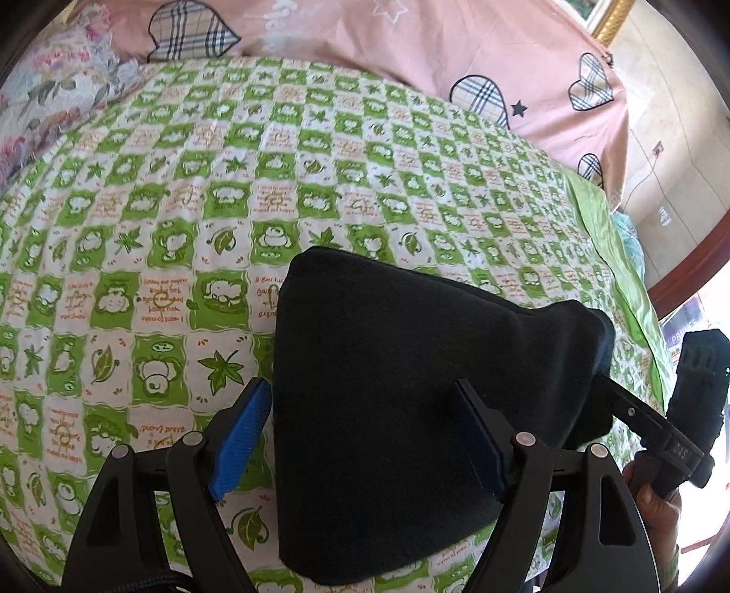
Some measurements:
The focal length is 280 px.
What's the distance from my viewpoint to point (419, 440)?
Depth: 10.9 centimetres.
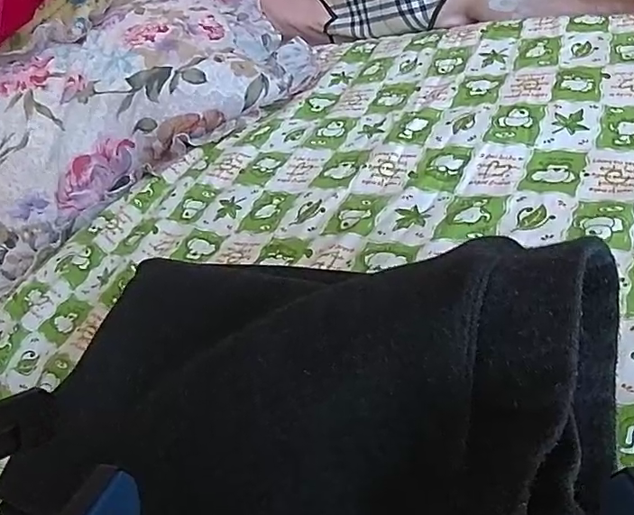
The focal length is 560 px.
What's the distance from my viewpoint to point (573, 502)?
Depth: 11.5 centimetres.
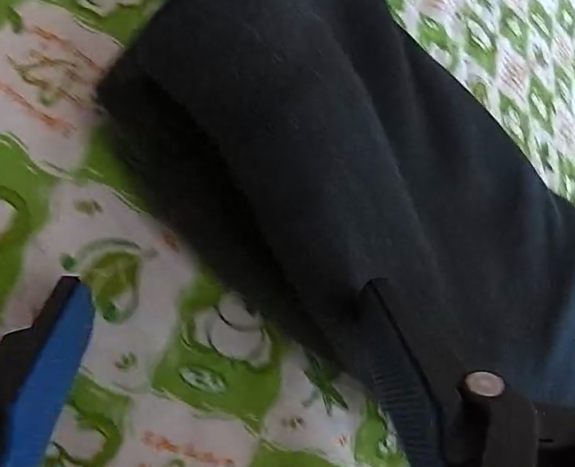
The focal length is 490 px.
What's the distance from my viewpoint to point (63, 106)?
Depth: 13.3 centimetres.
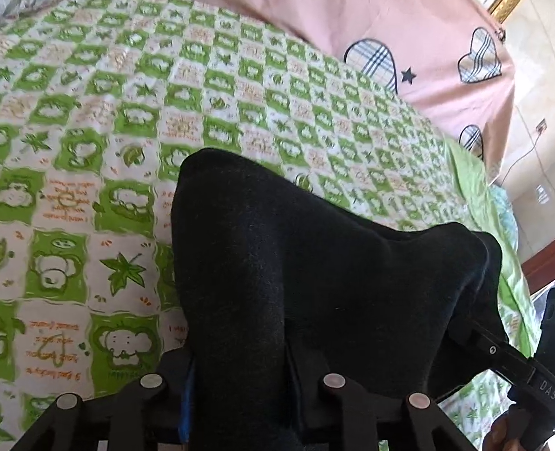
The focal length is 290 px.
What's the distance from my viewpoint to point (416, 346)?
Depth: 13.2 centimetres.
